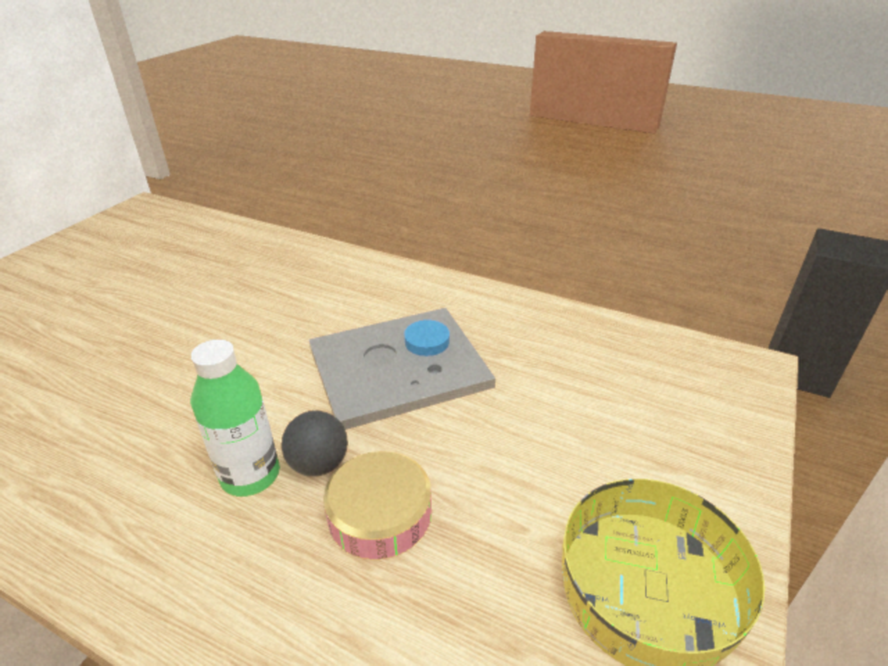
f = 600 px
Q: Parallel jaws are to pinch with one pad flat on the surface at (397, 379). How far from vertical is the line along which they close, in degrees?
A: 0
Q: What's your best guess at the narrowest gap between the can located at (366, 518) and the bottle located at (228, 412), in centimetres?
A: 5.9
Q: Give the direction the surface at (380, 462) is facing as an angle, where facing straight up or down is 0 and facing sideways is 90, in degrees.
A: 0
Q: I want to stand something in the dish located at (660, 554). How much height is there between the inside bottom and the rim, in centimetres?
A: 3.9
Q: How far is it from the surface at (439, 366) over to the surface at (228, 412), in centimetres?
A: 23.6
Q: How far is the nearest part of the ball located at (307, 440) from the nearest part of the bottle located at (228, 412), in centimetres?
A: 0.6
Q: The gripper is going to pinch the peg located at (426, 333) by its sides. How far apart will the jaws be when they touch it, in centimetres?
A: 4.9
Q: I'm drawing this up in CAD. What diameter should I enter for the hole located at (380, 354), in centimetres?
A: 3.6
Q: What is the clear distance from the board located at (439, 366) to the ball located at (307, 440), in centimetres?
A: 1.6
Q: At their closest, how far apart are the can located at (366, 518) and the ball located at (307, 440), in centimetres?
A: 1.0
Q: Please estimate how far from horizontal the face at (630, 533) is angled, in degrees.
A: 0
